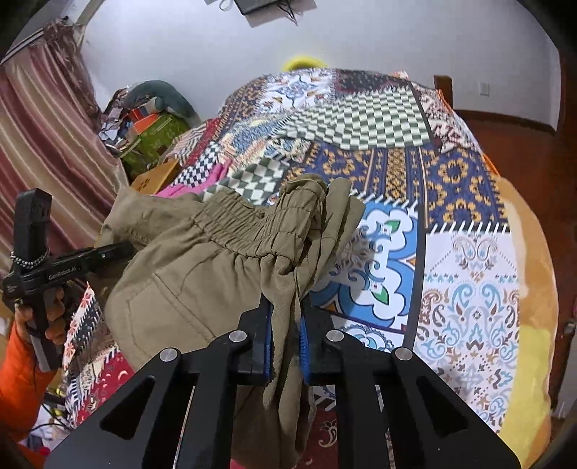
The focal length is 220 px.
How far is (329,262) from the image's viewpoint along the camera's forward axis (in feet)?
0.480

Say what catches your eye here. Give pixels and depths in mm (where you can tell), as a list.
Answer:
- waistband (234,220): 217 mm
- patchwork-patterned bedspread (450,188): 191 mm
- striped curtain (43,144)

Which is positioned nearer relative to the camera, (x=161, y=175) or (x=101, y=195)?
(x=161, y=175)

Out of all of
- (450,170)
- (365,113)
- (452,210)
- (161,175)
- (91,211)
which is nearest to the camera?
(452,210)

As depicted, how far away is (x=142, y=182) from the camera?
811 mm

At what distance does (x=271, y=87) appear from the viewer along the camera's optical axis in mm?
537

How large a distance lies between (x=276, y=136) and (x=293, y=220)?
0.255 meters

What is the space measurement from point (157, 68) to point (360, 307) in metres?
1.940

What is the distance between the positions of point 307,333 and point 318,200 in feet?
0.338

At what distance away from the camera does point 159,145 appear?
51.90 inches

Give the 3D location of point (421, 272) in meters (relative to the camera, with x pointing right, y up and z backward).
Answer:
(0.123, -0.030, -0.169)

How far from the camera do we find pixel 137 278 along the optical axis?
0.198m

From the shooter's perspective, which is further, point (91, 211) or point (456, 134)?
point (91, 211)

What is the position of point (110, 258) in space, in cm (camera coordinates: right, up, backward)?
(-19.7, -2.2, -20.1)

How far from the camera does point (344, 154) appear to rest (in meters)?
0.316

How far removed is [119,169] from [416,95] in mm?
1920

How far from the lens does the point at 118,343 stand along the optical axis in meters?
0.157

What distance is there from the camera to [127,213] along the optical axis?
8.91 inches
